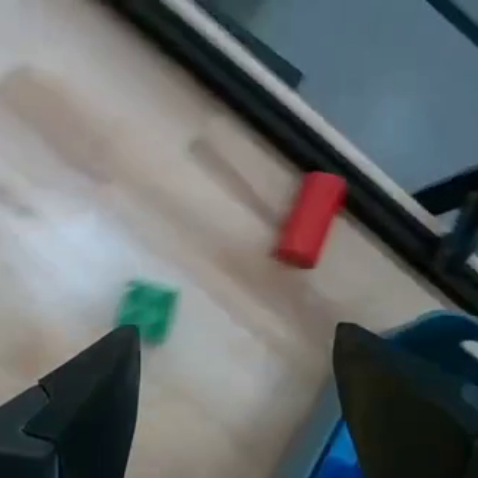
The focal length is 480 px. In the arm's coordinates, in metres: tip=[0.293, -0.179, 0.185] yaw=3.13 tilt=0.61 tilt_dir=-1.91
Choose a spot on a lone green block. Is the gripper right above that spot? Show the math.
Lone green block: at (149, 309)
Spot straight below the gripper: (135, 359)
Error right in the picture ≈ 0.005 m
Error up in the picture ≈ 0.028 m
Picture right, in the arm's axes = (cos(yaw), sin(yaw)) = (cos(3.13), sin(3.13)) = (-1.000, 0.012)
Picture up, in the arm's axes = (-sin(yaw), cos(yaw)) = (-0.012, -1.000)
Move = error right · picture right + error up · picture up = 0.005 · (-1.000, 0.012) + 0.028 · (-0.012, -1.000) = (-0.005, -0.028) m
New position = tip + move = (0.293, -0.179) + (-0.005, -0.028) = (0.288, -0.207) m
Distance to move = √((-0.005)² + (-0.028)²) = 0.028 m
Lined up (within 0.02 m)? 0.028 ≥ 0.02, so no
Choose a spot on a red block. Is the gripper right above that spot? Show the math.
Red block: at (310, 219)
Spot straight below the gripper: (135, 359)
Error right in the picture ≈ 0.108 m
Error up in the picture ≈ 0.089 m
Picture right, in the arm's axes = (cos(yaw), sin(yaw)) = (cos(3.13), sin(3.13)) = (-1.000, 0.012)
Picture up, in the arm's axes = (-sin(yaw), cos(yaw)) = (-0.012, -1.000)
Move = error right · picture right + error up · picture up = 0.108 · (-1.000, 0.012) + 0.089 · (-0.012, -1.000) = (-0.109, -0.088) m
New position = tip + move = (0.293, -0.179) + (-0.109, -0.088) = (0.184, -0.267) m
Distance to move = √((-0.109)² + (-0.088)²) = 0.140 m
Lined up (within 0.02 m)? 0.140 ≥ 0.02, so no
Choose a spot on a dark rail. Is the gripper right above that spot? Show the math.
Dark rail: at (358, 190)
Spot straight below the gripper: (135, 359)
Error right in the picture ≈ 0.150 m
Error up in the picture ≈ 0.116 m
Picture right, in the arm's axes = (cos(yaw), sin(yaw)) = (cos(3.13), sin(3.13)) = (-1.000, 0.012)
Picture up, in the arm's axes = (-sin(yaw), cos(yaw)) = (-0.012, -1.000)
Move = error right · picture right + error up · picture up = 0.150 · (-1.000, 0.012) + 0.116 · (-0.012, -1.000) = (-0.151, -0.114) m
New position = tip + move = (0.293, -0.179) + (-0.151, -0.114) = (0.142, -0.293) m
Distance to move = √((-0.151)² + (-0.114)²) = 0.189 m
Lined up (within 0.02 m)? 0.189 ≥ 0.02, so no
